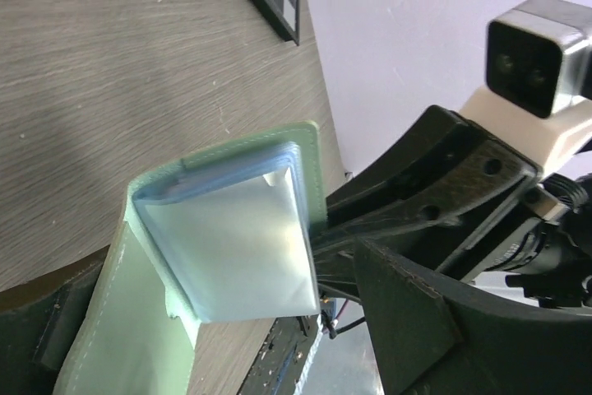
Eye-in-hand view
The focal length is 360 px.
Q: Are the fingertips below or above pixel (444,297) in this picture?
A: Above.
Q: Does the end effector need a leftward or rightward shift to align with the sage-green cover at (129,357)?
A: Left.
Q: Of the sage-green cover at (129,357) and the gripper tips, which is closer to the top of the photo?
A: The gripper tips.
